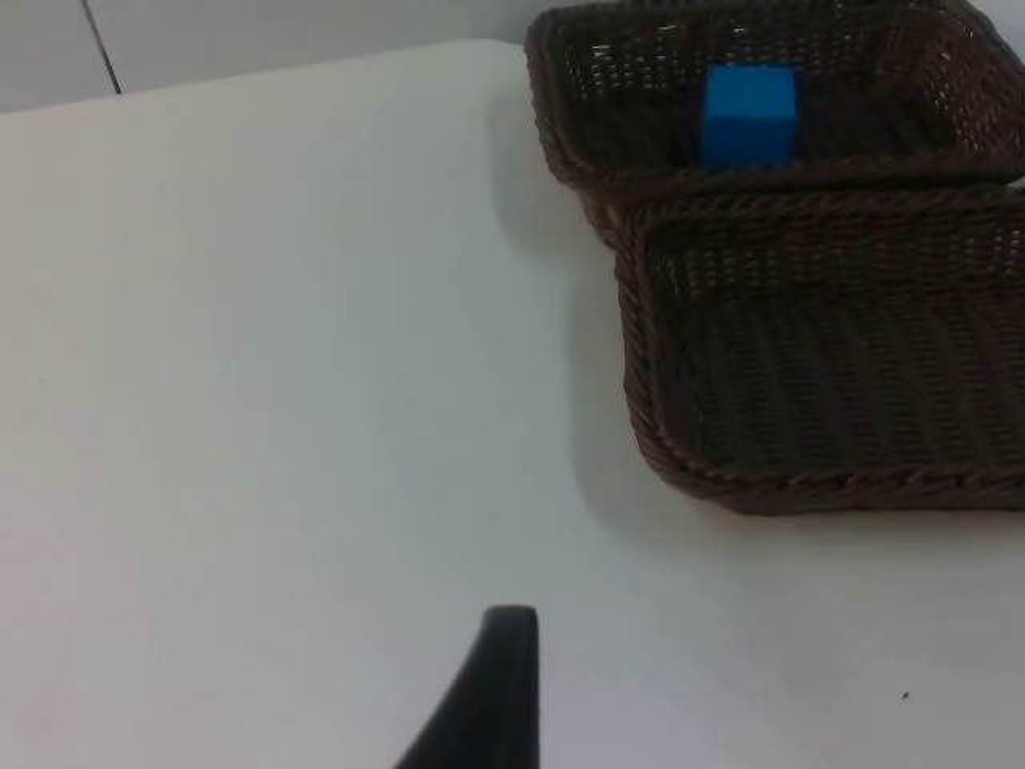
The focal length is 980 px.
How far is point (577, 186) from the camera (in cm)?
52.7
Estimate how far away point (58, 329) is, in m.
0.556
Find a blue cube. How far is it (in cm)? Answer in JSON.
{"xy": [748, 119], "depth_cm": 55.9}
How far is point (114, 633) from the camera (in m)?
0.434
